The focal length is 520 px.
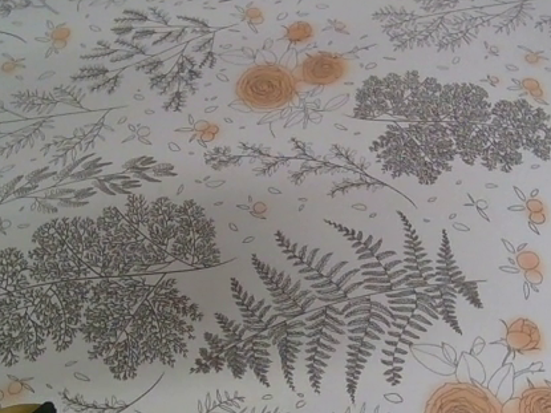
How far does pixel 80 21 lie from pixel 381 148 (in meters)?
0.24

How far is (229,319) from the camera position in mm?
275

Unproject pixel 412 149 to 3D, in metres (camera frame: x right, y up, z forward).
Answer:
(0.086, 0.036, 0.324)

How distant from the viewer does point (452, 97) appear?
0.34 metres

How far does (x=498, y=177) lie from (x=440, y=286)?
0.08 m

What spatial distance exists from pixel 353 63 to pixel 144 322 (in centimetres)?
22.0

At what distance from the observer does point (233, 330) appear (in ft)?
0.89

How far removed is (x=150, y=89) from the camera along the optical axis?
357 mm

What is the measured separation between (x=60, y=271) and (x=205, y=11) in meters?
0.22

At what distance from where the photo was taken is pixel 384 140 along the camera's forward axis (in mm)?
328

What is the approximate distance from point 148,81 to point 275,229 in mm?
143

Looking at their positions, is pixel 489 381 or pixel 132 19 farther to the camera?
pixel 132 19

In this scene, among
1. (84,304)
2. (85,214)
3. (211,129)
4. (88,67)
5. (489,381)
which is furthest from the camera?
(88,67)

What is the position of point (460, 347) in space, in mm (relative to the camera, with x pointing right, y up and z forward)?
(96, -73, 261)

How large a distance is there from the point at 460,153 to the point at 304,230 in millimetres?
112

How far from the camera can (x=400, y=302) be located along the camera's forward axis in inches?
10.83

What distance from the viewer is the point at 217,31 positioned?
382mm

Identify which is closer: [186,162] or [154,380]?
[154,380]

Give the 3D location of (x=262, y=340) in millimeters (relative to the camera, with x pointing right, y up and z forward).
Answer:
(-7, -70, 268)

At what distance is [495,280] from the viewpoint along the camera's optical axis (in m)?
0.28

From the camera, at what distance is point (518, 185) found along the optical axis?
1.009ft

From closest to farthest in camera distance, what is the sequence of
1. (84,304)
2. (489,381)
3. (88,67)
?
1. (489,381)
2. (84,304)
3. (88,67)

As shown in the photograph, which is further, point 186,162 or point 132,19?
point 132,19
